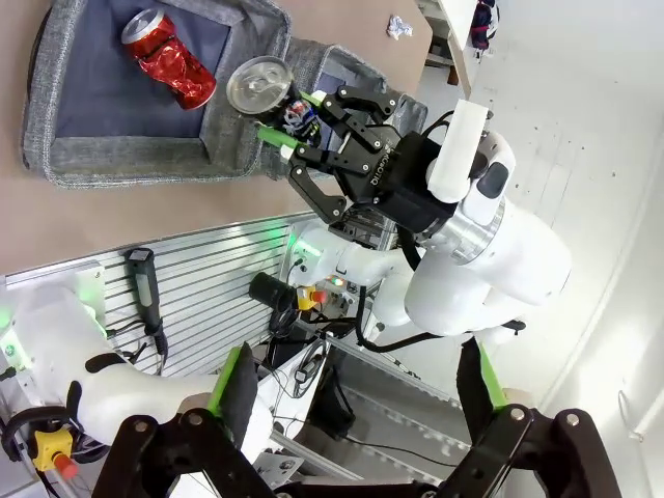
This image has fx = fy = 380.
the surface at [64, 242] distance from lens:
34 cm.
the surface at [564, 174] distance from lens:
312 cm.
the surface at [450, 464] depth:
303 cm.
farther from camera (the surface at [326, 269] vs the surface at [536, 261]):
The surface at [326, 269].
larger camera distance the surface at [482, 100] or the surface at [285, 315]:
The surface at [482, 100].
